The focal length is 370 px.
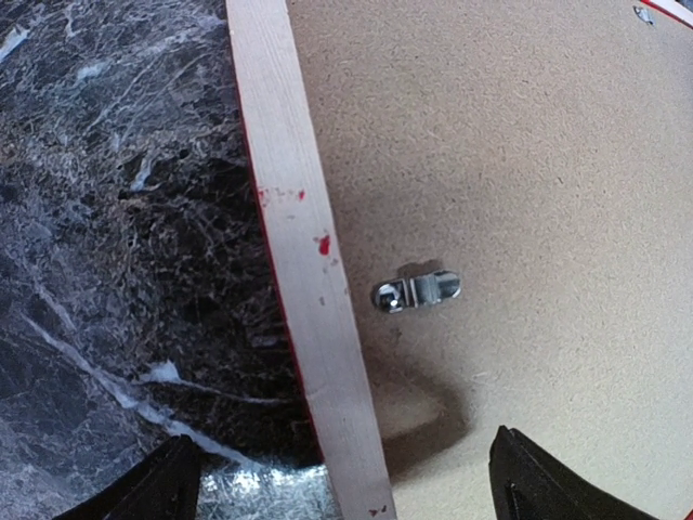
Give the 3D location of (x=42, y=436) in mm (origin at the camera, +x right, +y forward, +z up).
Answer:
(-94, 84, -56)

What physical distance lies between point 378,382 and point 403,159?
0.198ft

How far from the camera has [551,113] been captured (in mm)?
107

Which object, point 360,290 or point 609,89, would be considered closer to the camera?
point 360,290

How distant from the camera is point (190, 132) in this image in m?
0.094

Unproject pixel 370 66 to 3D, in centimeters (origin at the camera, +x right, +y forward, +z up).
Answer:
(1.0, 9.5, 5.5)

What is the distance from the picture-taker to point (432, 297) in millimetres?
96

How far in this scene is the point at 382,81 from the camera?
0.314ft

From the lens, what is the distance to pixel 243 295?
0.098 metres

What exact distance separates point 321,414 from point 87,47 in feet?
0.415

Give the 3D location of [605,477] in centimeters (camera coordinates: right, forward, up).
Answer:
(12.5, 12.1, -10.0)

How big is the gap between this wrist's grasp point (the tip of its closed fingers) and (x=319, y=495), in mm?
27

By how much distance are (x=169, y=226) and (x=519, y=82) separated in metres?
0.118

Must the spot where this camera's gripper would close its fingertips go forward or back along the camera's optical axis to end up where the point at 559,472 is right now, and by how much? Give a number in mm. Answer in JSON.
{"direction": "back", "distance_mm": 30}

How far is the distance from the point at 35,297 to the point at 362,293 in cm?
9.6

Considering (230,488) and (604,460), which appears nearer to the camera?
(230,488)

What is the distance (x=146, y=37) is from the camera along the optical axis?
89 mm

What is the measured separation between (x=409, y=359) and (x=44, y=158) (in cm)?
12.1

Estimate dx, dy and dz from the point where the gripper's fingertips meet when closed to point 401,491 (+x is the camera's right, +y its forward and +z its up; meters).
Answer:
(0.018, 0.007, -0.017)

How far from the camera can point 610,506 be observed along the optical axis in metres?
0.047

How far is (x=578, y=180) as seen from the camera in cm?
10.9

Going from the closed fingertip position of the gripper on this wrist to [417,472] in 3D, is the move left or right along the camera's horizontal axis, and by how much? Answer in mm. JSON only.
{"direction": "right", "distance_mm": 22}

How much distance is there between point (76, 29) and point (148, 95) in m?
0.041

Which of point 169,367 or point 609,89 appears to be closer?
point 169,367

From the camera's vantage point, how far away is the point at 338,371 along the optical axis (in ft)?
0.267
